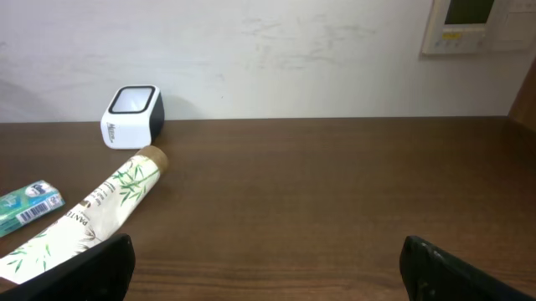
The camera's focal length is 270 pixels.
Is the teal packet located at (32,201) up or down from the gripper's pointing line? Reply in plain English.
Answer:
In the gripper's frame, the vertical direction toward the teal packet located at (32,201) is down.
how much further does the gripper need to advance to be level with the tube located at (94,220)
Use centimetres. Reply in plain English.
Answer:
The forward offset of the tube located at (94,220) from the gripper's fingertips along the tool axis is 16.4 cm.
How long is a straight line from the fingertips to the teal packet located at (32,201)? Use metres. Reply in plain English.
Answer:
The distance separating the teal packet located at (32,201) from the fingertips is 0.388 m.
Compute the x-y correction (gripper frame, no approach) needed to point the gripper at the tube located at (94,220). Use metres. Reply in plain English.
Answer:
Aligning the claw with the tube located at (94,220) in the tool frame takes 0.189 m left and 0.123 m down.
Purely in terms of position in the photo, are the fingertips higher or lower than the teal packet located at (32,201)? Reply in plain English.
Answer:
In the photo, the fingertips appear lower than the teal packet located at (32,201).
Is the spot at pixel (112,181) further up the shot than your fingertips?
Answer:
Yes.
